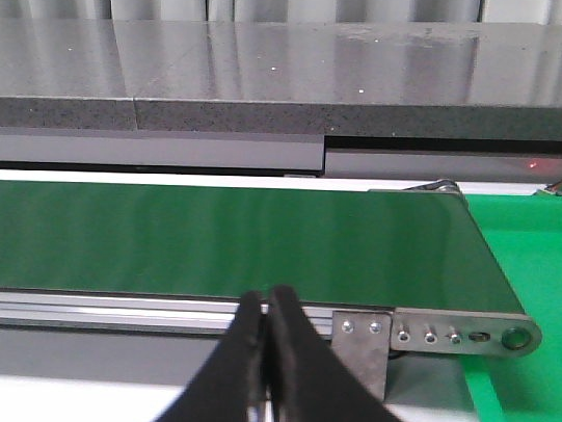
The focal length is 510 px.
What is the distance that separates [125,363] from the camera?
1.154ft

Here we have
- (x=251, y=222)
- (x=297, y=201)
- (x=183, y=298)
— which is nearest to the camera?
(x=183, y=298)

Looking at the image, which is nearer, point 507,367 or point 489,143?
point 507,367

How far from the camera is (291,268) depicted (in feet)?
1.080

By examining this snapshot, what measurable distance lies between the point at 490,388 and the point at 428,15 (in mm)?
1088

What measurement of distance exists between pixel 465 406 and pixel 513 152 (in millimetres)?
371

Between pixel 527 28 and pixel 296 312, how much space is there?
44.69 inches

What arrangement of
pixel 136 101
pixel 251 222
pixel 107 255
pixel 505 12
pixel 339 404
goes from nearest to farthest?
pixel 339 404 → pixel 107 255 → pixel 251 222 → pixel 136 101 → pixel 505 12

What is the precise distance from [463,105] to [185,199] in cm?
32.8

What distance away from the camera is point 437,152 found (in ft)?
1.986

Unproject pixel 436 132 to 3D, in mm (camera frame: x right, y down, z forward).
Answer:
(172, -87, 571)

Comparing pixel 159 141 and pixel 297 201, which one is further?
pixel 159 141

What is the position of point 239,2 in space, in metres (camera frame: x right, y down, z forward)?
(-0.096, -0.482, 1.166)

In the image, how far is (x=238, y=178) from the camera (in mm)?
621

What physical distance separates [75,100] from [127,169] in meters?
0.104

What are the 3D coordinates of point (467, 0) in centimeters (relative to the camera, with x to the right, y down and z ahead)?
(42.0, -47.3, 115.5)

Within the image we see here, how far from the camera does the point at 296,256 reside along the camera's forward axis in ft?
1.119

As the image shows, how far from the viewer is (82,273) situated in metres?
0.320

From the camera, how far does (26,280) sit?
1.030 ft

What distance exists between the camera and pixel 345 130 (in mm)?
578

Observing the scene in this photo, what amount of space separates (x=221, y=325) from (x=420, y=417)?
131mm

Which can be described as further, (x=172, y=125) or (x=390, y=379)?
(x=172, y=125)

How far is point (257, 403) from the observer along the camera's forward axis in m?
0.073
